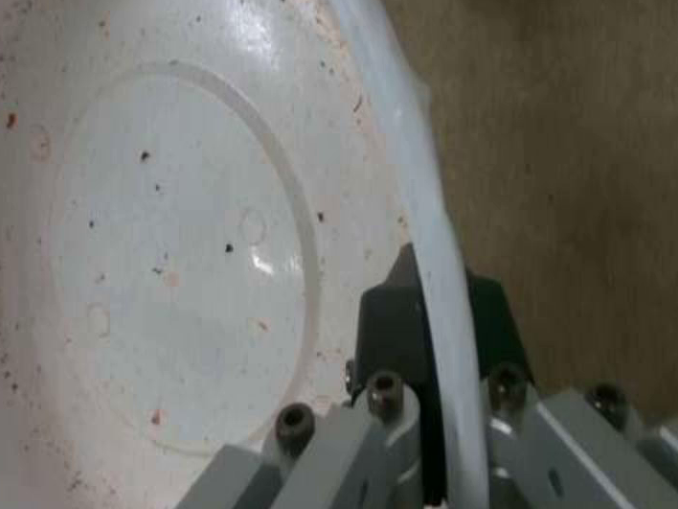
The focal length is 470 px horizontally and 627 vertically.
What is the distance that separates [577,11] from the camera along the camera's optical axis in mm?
626

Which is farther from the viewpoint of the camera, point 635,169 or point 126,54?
point 635,169

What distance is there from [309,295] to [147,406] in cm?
7.8

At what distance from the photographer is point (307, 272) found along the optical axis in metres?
0.172

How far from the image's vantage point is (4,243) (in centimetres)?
20.1

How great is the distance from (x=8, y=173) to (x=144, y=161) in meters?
0.056

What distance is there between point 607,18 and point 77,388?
0.690m

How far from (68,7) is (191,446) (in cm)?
13.2

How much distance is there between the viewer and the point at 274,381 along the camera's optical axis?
7.08 inches

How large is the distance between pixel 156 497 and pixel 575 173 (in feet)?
2.143

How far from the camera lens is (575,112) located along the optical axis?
2.140 feet

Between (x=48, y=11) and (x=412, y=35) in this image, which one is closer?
(x=48, y=11)

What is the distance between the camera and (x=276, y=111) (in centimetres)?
16.7

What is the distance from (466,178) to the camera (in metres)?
0.748

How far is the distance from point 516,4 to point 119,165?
0.637m

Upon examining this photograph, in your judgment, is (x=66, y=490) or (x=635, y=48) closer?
(x=66, y=490)

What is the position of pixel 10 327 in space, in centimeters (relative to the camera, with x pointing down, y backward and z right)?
(2.2, -20.3, -13.1)

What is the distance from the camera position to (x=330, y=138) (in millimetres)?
159

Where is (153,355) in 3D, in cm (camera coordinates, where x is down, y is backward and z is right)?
(3.0, -19.5, -7.2)

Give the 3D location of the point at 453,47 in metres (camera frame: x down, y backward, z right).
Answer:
(-0.243, -0.717, 0.180)

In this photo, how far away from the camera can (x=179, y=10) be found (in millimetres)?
171
